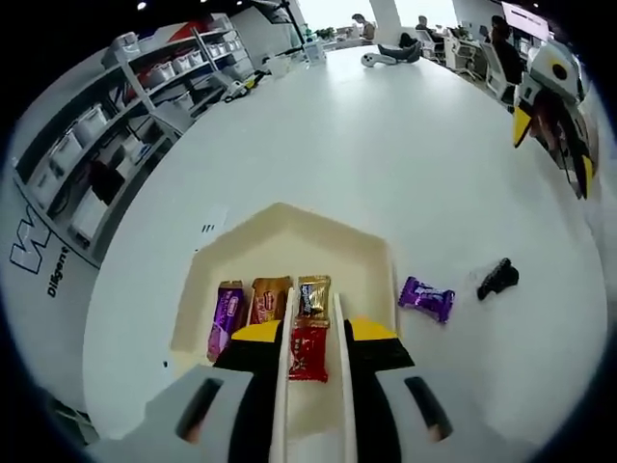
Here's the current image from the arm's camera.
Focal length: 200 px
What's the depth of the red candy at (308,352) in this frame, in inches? 5.0 in.
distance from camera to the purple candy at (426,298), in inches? 5.0 in.
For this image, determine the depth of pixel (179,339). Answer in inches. 5.7 in.
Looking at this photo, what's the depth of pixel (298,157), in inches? 11.3 in.
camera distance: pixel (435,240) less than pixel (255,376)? No.
